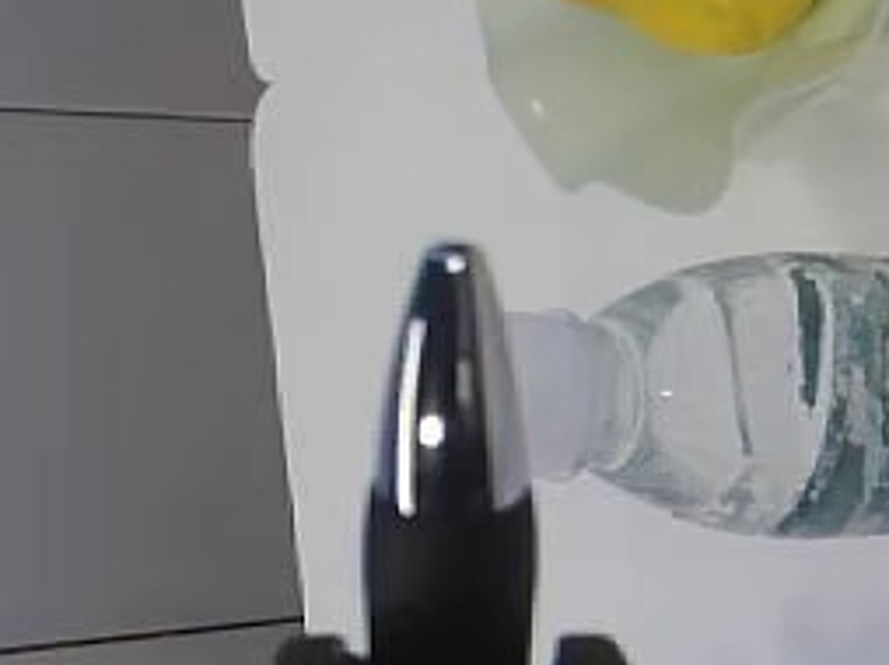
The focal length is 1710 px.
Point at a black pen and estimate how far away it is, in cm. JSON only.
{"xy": [453, 498], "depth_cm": 10.8}
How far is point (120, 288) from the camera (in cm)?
137.1
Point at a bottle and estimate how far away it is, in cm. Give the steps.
Pixel: (792, 393)
Edge pixels: (869, 260), (869, 533)
Span in pixels = 533 - 260 = 273 px
True span ≈ 5.6 cm
Depth = focal length * true span / span in pixels = 1710 * 5.6 / 273 = 35.1 cm
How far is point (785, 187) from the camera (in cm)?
52.2
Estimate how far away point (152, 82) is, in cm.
144.7
